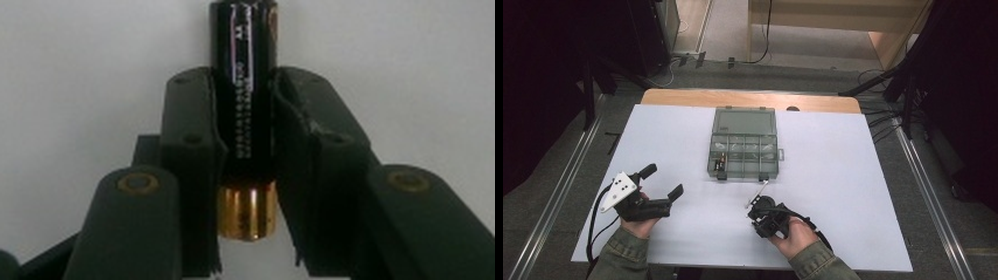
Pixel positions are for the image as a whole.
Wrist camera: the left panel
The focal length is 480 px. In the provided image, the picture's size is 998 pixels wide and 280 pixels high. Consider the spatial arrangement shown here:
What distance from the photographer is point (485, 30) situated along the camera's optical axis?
11.1cm

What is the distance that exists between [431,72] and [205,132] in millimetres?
62

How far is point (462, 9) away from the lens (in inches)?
4.32

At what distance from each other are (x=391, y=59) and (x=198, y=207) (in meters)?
0.061

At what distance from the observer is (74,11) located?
106mm

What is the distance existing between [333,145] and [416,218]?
0.016 m

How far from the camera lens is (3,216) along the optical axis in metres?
0.114

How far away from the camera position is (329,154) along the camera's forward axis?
0.248ft

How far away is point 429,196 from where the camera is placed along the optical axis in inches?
2.87

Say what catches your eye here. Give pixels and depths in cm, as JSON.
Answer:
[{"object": "black battery", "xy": [243, 76], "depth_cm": 8.7}]

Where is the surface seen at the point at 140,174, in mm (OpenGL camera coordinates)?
(-17, -5, -74)

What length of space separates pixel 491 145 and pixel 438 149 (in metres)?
0.012

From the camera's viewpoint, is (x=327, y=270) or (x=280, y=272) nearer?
(x=327, y=270)

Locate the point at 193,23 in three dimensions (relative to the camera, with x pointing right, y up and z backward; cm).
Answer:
(-1.2, 2.6, -10.8)

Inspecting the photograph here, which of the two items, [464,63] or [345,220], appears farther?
[464,63]

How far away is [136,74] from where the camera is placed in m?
0.109

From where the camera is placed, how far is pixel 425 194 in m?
0.073

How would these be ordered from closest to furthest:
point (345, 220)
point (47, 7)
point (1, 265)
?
point (1, 265) < point (345, 220) < point (47, 7)
